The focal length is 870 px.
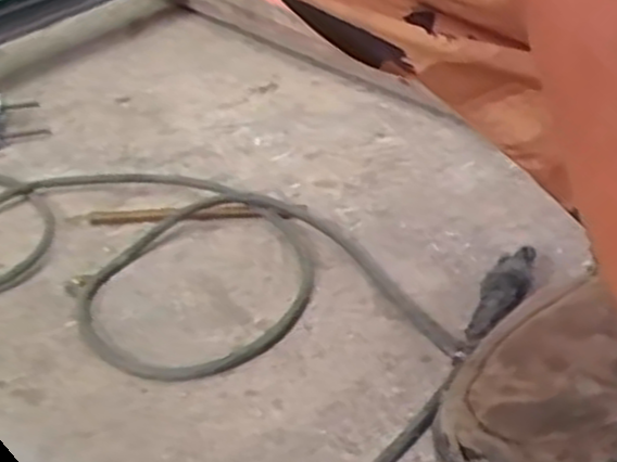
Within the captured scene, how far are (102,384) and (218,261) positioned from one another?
0.384 feet

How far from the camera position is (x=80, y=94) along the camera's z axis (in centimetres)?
73.9

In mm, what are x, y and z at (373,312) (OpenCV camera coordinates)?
(39, 50, 526)

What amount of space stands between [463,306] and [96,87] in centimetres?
39.1

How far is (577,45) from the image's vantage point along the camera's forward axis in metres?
0.21

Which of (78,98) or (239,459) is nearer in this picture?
(239,459)

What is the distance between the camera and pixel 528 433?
1.315 ft

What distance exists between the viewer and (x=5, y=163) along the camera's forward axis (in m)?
0.68

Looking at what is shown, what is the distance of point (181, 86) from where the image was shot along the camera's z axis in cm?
73.3

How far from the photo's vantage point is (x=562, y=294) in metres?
0.46

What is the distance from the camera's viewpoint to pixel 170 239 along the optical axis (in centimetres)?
58.8

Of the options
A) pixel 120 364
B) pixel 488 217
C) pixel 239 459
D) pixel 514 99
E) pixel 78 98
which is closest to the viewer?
pixel 514 99

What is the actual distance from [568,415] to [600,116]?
0.23 meters

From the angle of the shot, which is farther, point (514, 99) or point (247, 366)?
point (247, 366)

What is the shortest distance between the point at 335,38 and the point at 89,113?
1.320 feet

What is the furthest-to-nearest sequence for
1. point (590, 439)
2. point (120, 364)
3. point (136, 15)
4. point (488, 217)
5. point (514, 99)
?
1. point (136, 15)
2. point (488, 217)
3. point (120, 364)
4. point (590, 439)
5. point (514, 99)

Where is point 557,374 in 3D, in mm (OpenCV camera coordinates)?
(121, 70, 420)

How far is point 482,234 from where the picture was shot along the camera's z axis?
1.875 ft

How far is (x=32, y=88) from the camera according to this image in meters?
0.73

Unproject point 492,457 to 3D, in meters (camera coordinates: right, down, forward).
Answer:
(0.085, 0.104, 0.400)

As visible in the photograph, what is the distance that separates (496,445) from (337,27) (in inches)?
7.96

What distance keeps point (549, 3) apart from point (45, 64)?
2.020ft

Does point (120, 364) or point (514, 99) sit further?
point (120, 364)
